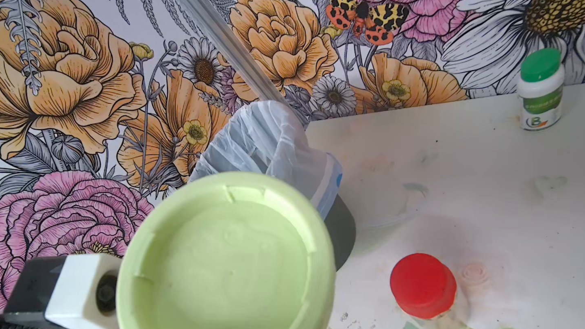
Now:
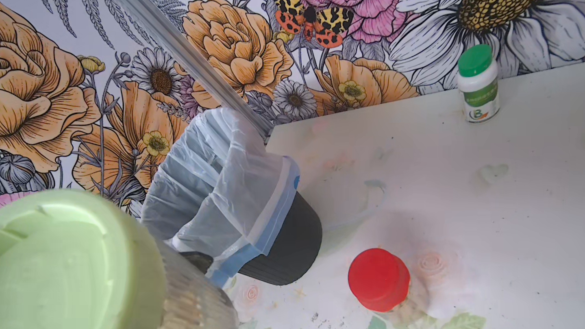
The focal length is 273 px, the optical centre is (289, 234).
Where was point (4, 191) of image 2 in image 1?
[56, 169]
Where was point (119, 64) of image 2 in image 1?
[166, 52]
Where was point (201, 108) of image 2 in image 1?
[239, 100]
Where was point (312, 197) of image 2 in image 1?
[347, 196]
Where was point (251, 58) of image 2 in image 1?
[294, 52]
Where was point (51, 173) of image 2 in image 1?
[97, 154]
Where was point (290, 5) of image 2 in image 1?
[342, 0]
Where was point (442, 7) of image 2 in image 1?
[507, 7]
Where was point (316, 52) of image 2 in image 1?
[364, 48]
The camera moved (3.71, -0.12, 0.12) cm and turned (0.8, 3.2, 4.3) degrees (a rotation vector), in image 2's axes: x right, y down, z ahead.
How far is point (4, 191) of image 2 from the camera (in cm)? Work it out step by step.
Same point in image 1: (56, 169)
Lens distortion: small
With the camera's turn undone = (56, 169) rotated by (-0.8, -3.2, -4.3) degrees = (25, 189)
Shift in x = 25 - 4 = 21 px
Pixels from centre = 25 - 289 = -264 px
Depth = (focal length × move right - pixels from centre × move ahead) / shift = (273 × 3.71 - (-264) × 0.12) / 21 = (1012.83 - (-31.68)) / 21 = 1044.51 / 21 = 49.7 cm
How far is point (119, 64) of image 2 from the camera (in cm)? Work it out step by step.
Same point in image 1: (166, 52)
Lens distortion: small, but non-square pixels can throw off triangulation
Depth by eye ≈ 60.3 cm
